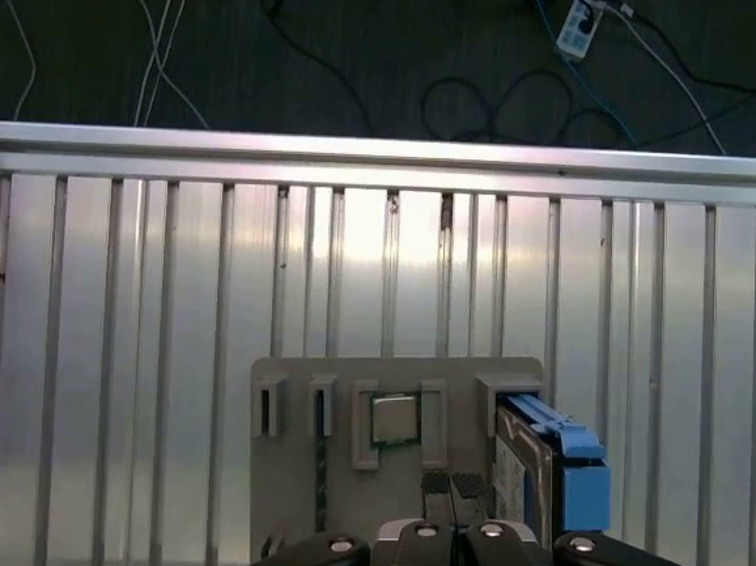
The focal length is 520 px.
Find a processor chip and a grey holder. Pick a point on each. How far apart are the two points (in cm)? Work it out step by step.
Processor chip: at (393, 418), depth ≈ 35.7 cm
Grey holder: at (294, 497), depth ≈ 36.2 cm
Gap in the image plane ≈ 8.9 cm
Depth gap = 36.2 − 35.7 = 0.5 cm
Total distance = √(gap in the image plane² + depth gap²) = √(8.9² + 0.5²) = 8.9 cm
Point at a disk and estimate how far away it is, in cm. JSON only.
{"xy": [555, 460], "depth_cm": 22.2}
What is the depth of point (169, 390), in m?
0.368
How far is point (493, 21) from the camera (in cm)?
123.4
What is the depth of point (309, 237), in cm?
37.9
